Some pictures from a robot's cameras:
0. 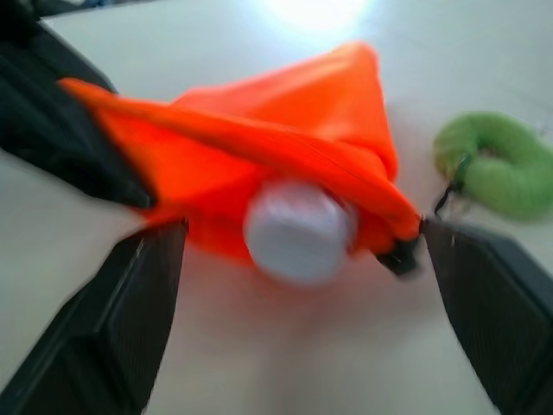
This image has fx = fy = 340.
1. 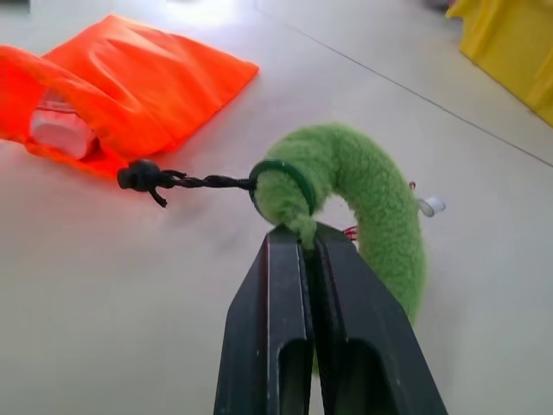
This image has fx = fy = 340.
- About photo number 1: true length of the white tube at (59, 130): 0.044 meters
